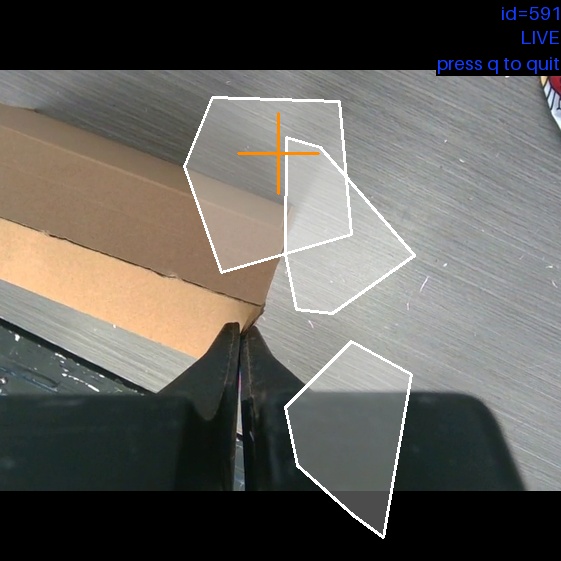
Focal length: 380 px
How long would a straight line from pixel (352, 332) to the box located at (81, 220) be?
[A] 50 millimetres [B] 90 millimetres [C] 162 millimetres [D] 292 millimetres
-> D
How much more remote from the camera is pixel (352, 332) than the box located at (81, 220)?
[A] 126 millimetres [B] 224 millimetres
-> B
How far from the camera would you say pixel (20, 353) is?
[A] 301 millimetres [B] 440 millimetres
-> B
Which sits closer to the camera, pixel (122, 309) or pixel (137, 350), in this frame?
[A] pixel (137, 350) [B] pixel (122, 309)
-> B
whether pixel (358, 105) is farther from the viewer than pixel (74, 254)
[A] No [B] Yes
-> B
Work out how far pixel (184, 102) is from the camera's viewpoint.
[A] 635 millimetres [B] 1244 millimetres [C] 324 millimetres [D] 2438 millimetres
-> C
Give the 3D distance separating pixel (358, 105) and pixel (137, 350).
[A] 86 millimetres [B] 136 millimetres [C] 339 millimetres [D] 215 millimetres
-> C
